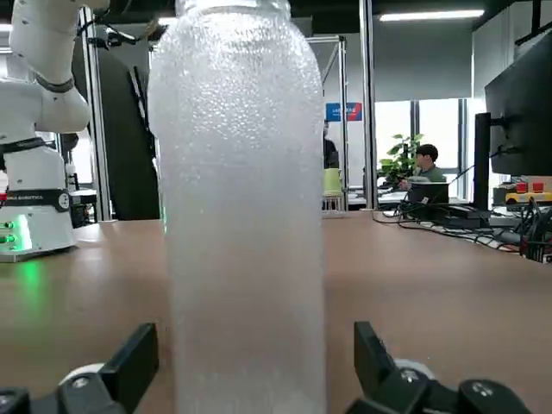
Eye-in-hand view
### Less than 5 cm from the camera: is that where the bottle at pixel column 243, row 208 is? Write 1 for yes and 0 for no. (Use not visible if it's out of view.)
0

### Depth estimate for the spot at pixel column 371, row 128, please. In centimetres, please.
It's 143.8 cm away.

